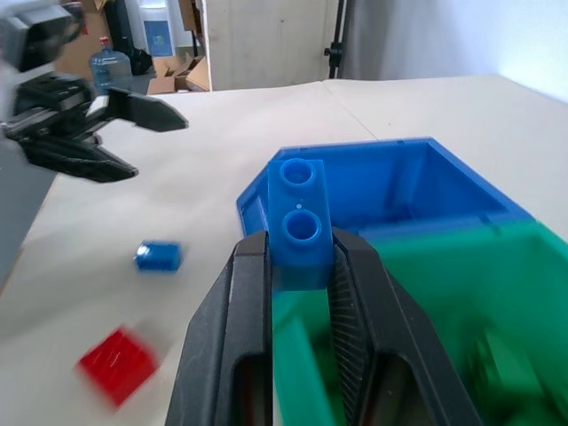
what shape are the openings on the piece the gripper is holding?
round
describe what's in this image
A black gripper holds a blue piece over a green bin and a blue bin on a white table, with a red block and another small blue piece lying nearby and a second robot gripper at the left.
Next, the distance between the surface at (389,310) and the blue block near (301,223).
That's roughly 3.5 centimetres.
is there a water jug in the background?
Yes, there's a large blue-tinted one at the upper left.
